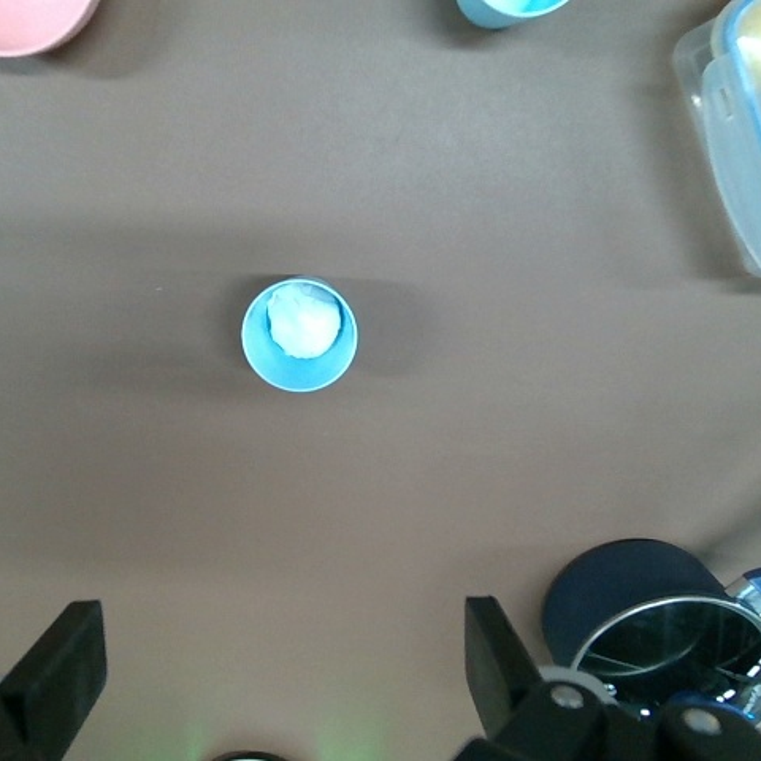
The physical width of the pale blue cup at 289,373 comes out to 3 in.
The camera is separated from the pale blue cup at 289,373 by 18 in.
